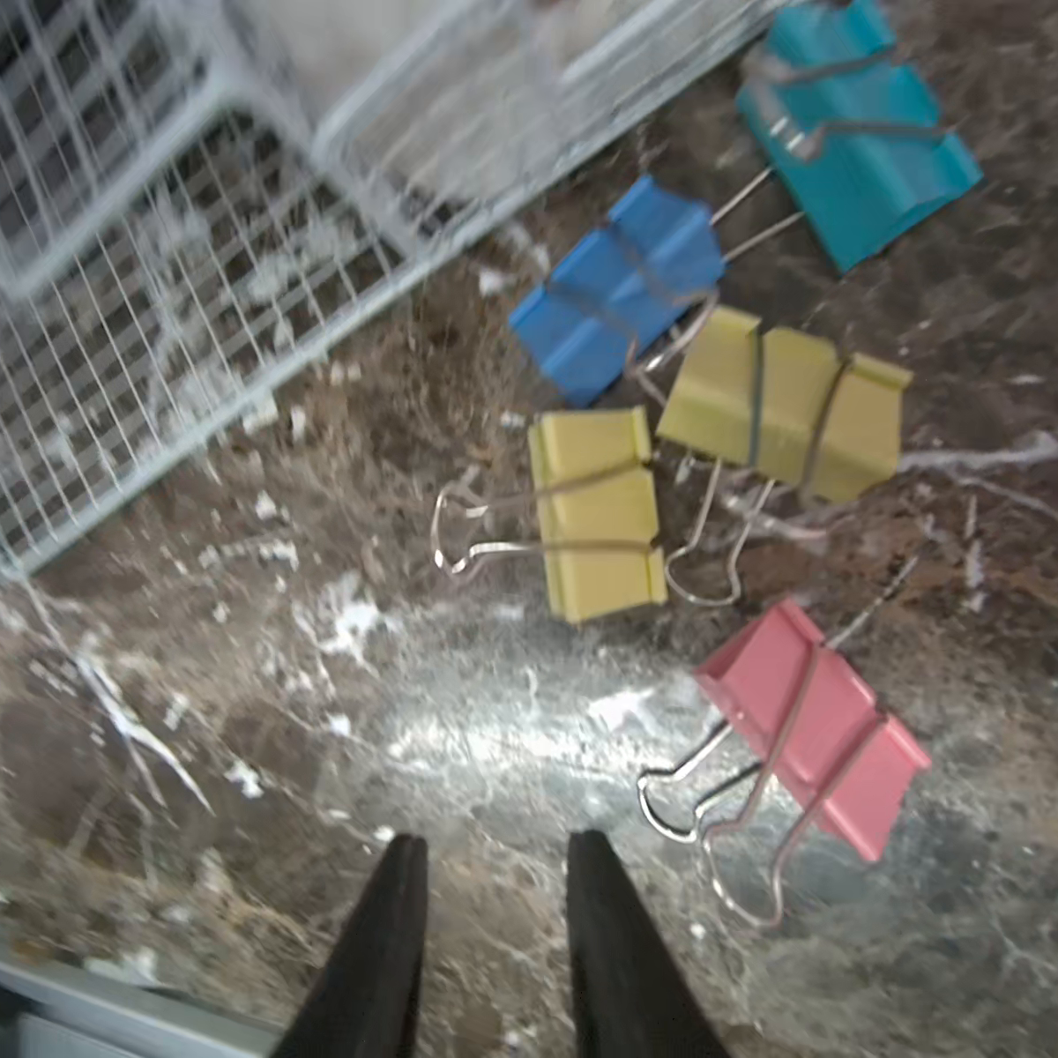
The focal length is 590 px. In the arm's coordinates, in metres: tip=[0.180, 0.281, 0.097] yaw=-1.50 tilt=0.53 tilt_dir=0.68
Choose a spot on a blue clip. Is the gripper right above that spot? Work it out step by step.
Blue clip: at (844, 115)
Going straight down, the gripper lands at: (587, 700)
Error right in the picture ≈ 0.061 m
Error up in the picture ≈ 0.136 m
Picture right, in the arm's axes = (cos(yaw), sin(yaw)) = (cos(-1.50), sin(-1.50)) = (0.071, -0.997)
Picture up, in the arm's axes = (-sin(yaw), cos(yaw)) = (0.997, 0.071)
Move = error right · picture right + error up · picture up = 0.061 · (0.071, -0.997) + 0.136 · (0.997, 0.071) = (0.140, -0.051) m
Target = tip + move = (0.180, 0.281) + (0.140, -0.051) = (0.320, 0.230) m
Distance to move = √(0.140² + (-0.051)²) = 0.149 m
Lined up (within 0.02 m)? 0.149 ≥ 0.02, so no
